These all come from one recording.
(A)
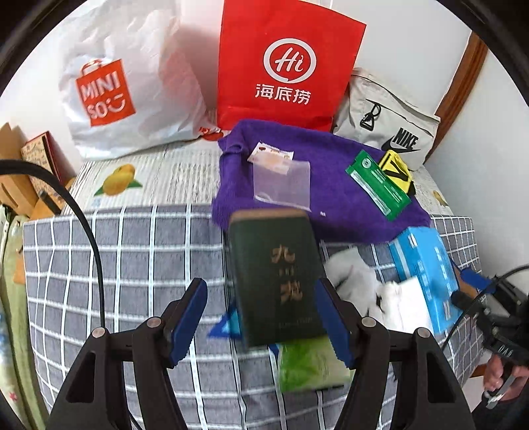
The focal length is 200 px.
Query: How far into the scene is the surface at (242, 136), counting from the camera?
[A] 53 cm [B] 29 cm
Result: [B]
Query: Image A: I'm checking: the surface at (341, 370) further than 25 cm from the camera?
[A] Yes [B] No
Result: [B]
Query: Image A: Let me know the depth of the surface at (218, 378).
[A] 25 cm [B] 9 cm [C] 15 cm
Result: [C]
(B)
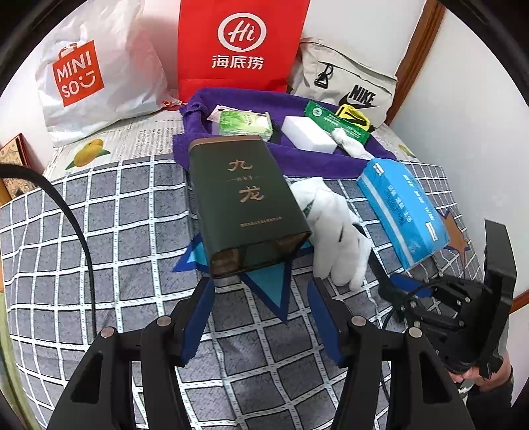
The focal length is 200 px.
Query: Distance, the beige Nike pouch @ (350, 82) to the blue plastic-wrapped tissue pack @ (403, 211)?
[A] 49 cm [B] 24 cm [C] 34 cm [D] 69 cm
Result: [C]
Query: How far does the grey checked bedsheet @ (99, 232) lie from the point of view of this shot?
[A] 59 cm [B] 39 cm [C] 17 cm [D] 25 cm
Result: [C]
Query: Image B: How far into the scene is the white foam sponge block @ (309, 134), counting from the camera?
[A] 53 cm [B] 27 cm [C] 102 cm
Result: [B]
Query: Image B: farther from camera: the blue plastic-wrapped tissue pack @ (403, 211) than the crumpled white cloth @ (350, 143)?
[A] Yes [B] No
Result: [B]
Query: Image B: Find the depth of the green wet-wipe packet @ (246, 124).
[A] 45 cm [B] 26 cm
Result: [B]
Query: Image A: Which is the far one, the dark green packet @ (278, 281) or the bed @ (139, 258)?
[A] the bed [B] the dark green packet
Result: [A]
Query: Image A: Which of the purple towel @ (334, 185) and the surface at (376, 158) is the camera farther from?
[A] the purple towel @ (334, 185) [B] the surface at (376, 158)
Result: [B]
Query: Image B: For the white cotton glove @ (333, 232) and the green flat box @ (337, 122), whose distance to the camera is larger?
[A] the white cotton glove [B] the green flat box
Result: [B]
